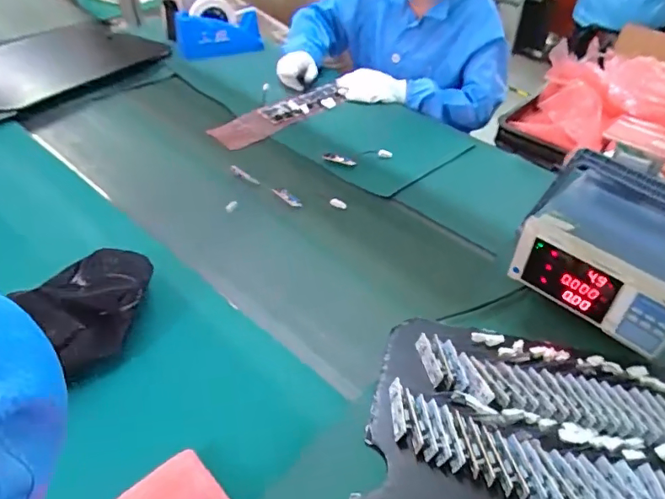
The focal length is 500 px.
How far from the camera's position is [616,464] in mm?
484

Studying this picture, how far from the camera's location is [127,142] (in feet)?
3.45

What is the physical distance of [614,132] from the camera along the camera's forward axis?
0.70 m

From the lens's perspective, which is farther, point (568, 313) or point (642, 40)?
point (642, 40)

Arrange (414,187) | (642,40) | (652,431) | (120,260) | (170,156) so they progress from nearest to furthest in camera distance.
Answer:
(652,431) < (120,260) < (414,187) < (170,156) < (642,40)

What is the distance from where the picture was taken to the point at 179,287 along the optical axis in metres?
0.68

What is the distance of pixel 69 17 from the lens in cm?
162.4

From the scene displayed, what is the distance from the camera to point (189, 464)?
0.51 metres

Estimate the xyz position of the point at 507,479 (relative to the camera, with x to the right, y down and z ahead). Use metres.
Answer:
(0.170, 0.222, 0.467)

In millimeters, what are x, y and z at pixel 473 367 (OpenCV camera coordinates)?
(164, 138, 564)

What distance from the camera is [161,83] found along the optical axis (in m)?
1.23

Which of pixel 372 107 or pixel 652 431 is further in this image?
pixel 372 107

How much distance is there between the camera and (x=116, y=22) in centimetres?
153.1

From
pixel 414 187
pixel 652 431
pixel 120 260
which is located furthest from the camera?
pixel 414 187

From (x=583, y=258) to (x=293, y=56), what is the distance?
84.4 centimetres

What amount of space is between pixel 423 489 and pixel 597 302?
0.32m

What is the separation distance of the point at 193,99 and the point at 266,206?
49.7 centimetres

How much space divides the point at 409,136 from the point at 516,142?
0.871 feet

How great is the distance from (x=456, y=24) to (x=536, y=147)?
0.34 metres

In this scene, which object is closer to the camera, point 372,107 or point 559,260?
point 559,260

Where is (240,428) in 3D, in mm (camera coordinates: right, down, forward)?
(-105, 208, 585)

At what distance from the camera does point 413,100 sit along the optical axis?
114.0 centimetres

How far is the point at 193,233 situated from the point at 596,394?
0.78m
